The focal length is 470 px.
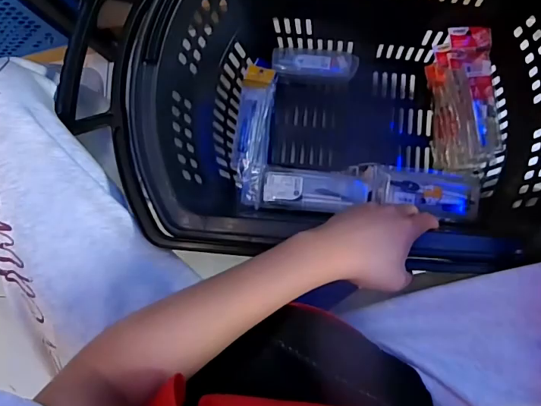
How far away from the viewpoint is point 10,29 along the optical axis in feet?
2.153

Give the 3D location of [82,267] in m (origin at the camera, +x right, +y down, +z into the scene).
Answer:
(-0.170, 0.056, 0.393)

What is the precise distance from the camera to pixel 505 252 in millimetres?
398

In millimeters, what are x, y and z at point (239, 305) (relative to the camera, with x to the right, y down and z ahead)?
(-24, 76, 342)

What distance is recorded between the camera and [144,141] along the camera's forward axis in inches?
17.80

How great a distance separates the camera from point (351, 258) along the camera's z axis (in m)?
0.367

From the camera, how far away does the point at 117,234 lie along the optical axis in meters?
0.420

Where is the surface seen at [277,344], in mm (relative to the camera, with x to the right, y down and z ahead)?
(4, 108, 347)

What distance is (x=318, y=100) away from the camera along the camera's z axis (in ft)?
2.502

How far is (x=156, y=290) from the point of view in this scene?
0.430 m

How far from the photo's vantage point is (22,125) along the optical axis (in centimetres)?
37.1

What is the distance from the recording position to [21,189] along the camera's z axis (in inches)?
14.38
